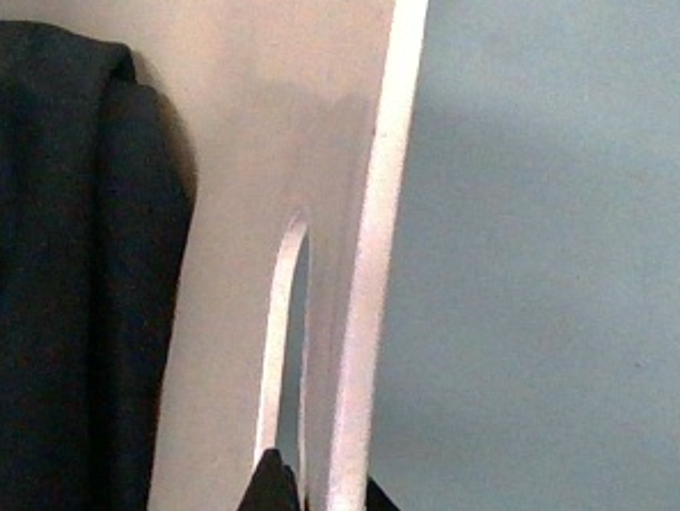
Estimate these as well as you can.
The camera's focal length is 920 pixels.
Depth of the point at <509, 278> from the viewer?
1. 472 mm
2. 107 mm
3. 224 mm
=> 1.
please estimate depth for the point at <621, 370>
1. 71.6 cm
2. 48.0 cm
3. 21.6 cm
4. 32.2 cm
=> 2.
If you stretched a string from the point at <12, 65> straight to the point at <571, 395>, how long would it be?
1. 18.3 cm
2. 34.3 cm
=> 2.
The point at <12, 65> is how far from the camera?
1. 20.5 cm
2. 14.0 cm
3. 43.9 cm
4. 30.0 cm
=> 1.
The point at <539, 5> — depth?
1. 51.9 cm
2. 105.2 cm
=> 1.
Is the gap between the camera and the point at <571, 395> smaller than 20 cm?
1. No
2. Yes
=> 1.
